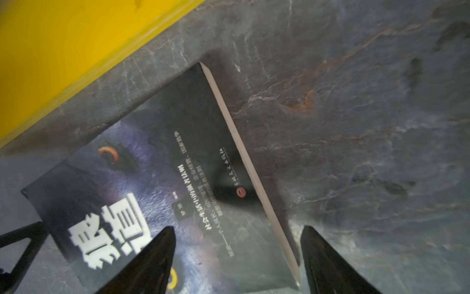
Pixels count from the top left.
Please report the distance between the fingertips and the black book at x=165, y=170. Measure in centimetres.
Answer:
6.8cm.
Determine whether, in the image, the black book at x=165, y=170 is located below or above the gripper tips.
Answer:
Above.
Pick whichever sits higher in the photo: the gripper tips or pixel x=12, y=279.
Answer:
The gripper tips.
